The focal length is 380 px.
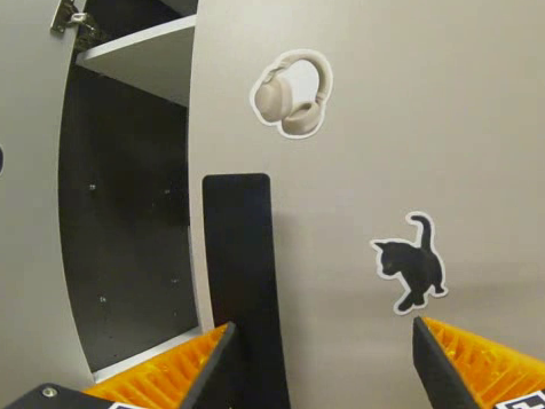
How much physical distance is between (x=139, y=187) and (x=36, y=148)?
188mm

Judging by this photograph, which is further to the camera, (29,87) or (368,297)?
(29,87)

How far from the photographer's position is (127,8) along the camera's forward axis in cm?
44.0

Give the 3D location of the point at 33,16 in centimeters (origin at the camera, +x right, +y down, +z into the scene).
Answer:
(-28.4, -22.1, 29.9)

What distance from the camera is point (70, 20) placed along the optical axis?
347mm

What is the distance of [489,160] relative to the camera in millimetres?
136

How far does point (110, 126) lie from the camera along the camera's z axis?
455 mm

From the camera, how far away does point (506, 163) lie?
0.437 ft

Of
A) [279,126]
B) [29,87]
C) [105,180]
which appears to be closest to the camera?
[279,126]

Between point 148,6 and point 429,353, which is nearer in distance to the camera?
point 429,353

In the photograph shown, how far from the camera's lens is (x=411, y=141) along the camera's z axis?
0.484ft

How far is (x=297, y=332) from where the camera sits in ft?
0.531

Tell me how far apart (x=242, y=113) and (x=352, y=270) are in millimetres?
98

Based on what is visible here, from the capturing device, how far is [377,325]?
0.151m

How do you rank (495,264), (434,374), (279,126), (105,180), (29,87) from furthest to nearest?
1. (105,180)
2. (29,87)
3. (279,126)
4. (495,264)
5. (434,374)

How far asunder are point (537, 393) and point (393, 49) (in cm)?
16.6

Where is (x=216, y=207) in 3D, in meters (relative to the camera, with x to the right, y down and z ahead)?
(-0.024, 0.002, 0.157)

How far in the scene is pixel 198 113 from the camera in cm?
18.1

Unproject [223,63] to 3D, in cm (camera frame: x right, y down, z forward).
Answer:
(-2.7, -8.2, 17.9)

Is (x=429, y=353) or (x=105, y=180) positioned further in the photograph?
(x=105, y=180)

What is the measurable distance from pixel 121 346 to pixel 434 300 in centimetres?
45.8

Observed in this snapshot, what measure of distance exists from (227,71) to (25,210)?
30.0 centimetres

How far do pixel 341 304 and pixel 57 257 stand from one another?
35.2cm
